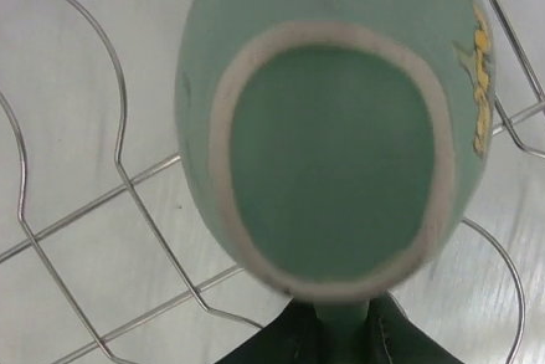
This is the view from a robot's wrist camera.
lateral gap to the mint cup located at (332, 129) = left: 0.2 centimetres
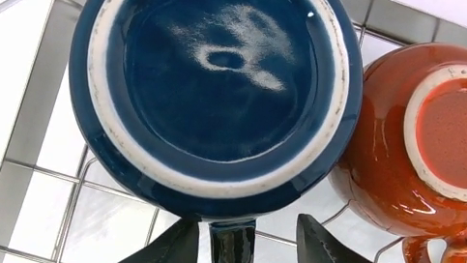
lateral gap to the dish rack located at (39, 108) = left: 10.2 centimetres
